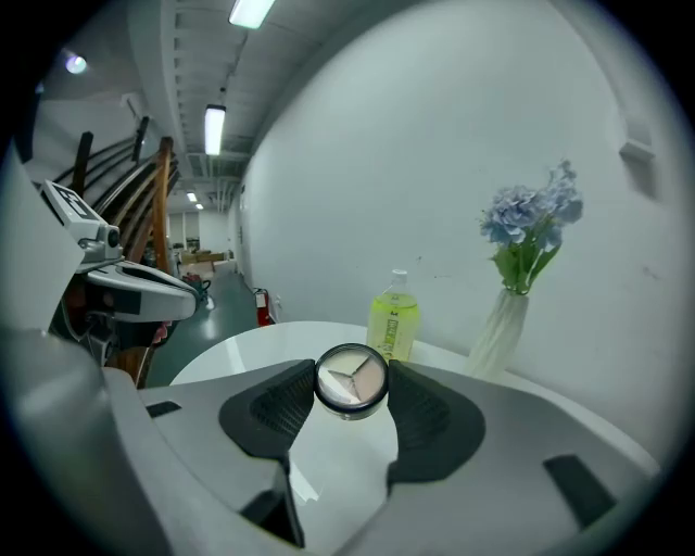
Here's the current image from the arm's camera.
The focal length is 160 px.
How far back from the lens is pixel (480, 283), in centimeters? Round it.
34 cm
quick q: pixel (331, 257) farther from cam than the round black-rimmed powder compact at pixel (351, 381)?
Yep
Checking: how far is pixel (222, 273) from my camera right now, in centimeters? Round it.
385 cm
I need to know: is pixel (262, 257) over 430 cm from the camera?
Nope
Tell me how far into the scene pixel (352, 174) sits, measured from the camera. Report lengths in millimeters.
585 mm
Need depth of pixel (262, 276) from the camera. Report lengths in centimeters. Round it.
185 cm
